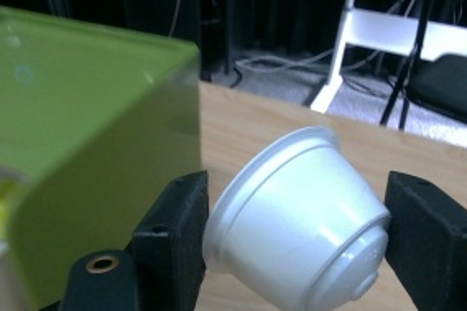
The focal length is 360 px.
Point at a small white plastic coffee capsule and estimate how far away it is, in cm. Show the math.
Position in the image: (296, 236)
Edge pixels: (246, 166), (343, 303)
Size in the image = sqrt((343 - 246)**2 + (303 - 166)**2) = 168 px
Actual size ~ 3.8 cm
Depth = focal length * actual size / size in the image = 360 * 3.8 / 168 = 8.1 cm
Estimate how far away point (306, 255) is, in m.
0.076
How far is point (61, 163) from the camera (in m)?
0.112
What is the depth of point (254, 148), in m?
0.345
